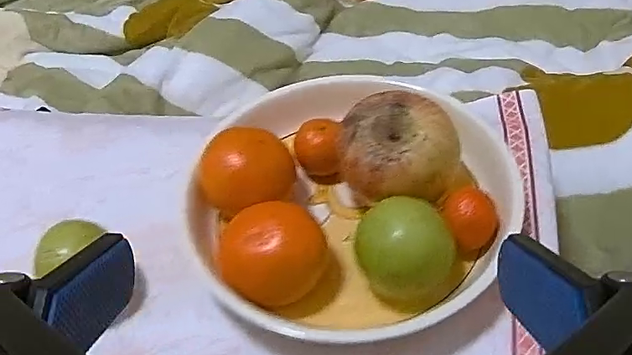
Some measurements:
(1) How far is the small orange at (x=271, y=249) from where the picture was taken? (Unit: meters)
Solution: 0.311 m
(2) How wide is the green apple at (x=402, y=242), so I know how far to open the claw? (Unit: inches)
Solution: 1.9 in
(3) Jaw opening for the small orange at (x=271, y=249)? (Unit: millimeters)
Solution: 56 mm
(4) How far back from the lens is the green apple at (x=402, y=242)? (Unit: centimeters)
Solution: 30.3 cm
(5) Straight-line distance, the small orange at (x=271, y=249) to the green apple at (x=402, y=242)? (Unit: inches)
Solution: 2.6 in
